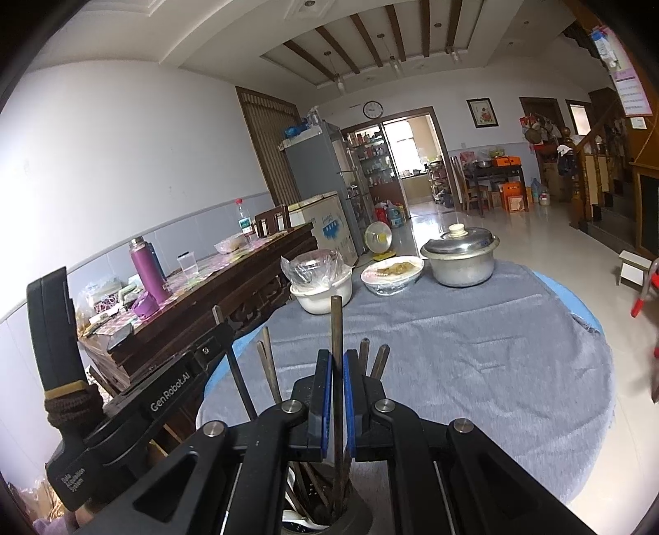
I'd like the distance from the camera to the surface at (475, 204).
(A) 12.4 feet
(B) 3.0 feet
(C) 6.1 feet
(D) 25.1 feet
A
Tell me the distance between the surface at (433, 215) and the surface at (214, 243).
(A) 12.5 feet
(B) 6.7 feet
A
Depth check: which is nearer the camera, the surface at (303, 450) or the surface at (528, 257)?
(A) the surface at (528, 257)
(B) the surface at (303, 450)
B
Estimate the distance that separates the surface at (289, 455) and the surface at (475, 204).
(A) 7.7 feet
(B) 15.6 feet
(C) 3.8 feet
B
